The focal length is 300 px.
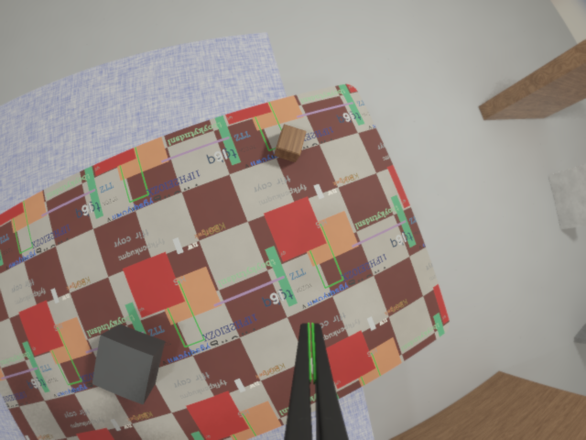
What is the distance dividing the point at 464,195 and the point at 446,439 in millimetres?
1025

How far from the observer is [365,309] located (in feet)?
0.983

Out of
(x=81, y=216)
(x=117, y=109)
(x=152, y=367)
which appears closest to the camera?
(x=152, y=367)

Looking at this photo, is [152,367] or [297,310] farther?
[297,310]

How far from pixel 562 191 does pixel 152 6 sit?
7.880ft

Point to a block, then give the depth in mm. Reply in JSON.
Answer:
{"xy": [289, 143], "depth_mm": 281}

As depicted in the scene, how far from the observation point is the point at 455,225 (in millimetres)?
1143

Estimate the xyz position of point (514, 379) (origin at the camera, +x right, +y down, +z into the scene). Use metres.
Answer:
(1.021, 0.737, 0.978)

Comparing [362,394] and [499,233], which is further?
[499,233]

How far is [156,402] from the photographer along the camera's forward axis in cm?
24.2

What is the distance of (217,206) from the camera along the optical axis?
0.283 meters

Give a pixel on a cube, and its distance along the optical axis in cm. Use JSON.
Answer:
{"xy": [127, 363], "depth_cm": 20.1}

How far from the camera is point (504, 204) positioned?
1233 mm

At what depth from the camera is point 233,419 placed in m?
0.256

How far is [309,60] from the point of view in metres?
1.106

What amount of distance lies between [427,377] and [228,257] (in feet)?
3.751

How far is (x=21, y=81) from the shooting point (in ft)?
2.734

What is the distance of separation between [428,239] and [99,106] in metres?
1.144

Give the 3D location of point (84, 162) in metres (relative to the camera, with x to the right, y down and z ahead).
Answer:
(-0.219, -0.060, 0.259)
